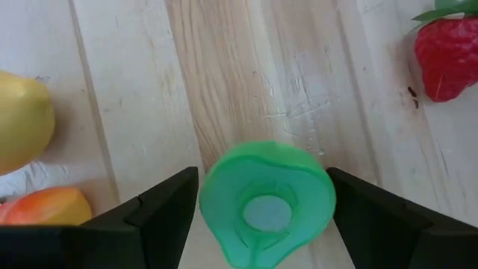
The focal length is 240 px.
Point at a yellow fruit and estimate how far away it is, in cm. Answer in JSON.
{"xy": [22, 120], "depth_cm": 9.3}
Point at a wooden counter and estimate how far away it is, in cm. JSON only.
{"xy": [246, 83], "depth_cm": 11.3}
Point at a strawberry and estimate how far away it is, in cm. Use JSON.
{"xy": [448, 55], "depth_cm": 9.0}
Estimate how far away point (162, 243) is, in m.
0.070
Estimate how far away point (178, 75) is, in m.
0.115
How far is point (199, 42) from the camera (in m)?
0.115
